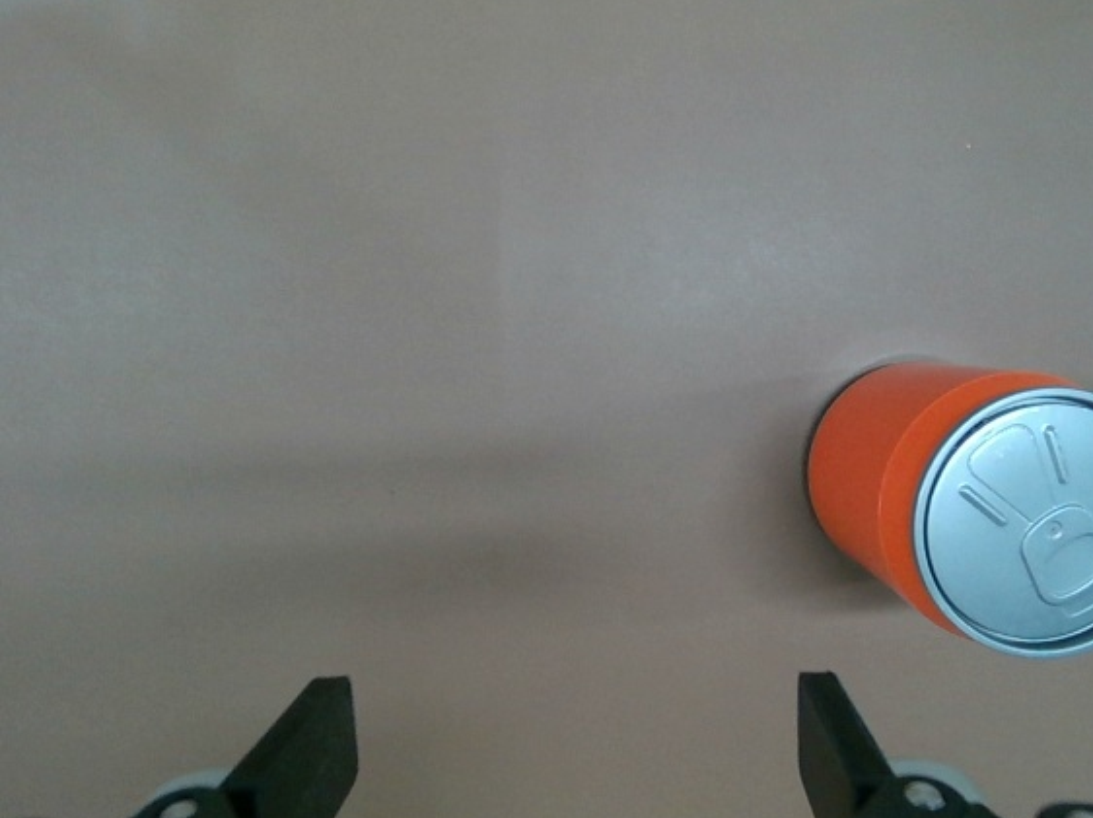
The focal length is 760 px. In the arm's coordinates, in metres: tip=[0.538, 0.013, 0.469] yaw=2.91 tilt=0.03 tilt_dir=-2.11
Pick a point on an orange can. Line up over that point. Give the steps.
Orange can: at (1004, 496)
Where the gripper would land: (603, 435)
Gap right in the picture ≈ 0.243 m
Gap up in the picture ≈ -0.020 m
Picture right, in the arm's axes = (cos(yaw), sin(yaw)) = (cos(2.91), sin(2.91)) = (-0.973, 0.230)
Picture up, in the arm's axes = (-sin(yaw), cos(yaw)) = (-0.230, -0.973)
Move = gap right * picture right + gap up * picture up = 0.243 * (-0.973, 0.230) + (-0.020) * (-0.230, -0.973) = (-0.232, 0.075) m
Goal = tip + move = (0.538, 0.013) + (-0.232, 0.075) = (0.306, 0.088) m
Length of the move = sqrt((-0.232)^2 + 0.075^2) = 0.244 m
Lined up to begin with (within 0.02 m)? 0.244 >= 0.02, so no
